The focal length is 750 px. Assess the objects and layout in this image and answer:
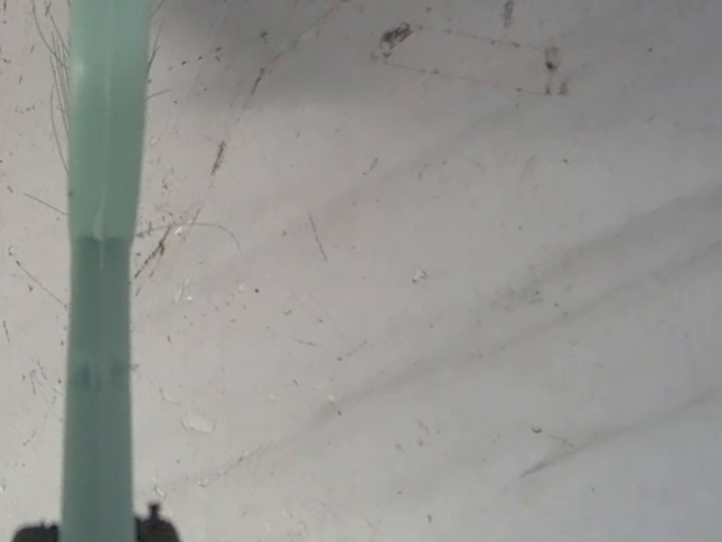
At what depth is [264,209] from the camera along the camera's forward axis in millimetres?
249

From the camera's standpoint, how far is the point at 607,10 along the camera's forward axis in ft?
0.804

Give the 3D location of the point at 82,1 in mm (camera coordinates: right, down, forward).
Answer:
(-32, -30, 83)

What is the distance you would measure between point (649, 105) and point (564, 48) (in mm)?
26

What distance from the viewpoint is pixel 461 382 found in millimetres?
253

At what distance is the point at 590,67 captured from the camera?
0.246 meters

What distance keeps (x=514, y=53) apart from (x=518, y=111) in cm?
1.6

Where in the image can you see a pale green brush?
(108, 6)

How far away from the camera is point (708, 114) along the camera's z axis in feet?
0.813

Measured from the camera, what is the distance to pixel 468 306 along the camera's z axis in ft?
0.826

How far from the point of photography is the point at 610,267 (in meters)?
0.251

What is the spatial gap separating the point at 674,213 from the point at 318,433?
4.51 inches

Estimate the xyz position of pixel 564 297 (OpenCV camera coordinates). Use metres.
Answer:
(0.052, 0.005, 0.252)

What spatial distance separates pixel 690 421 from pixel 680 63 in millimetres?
91

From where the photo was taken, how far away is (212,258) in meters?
0.250
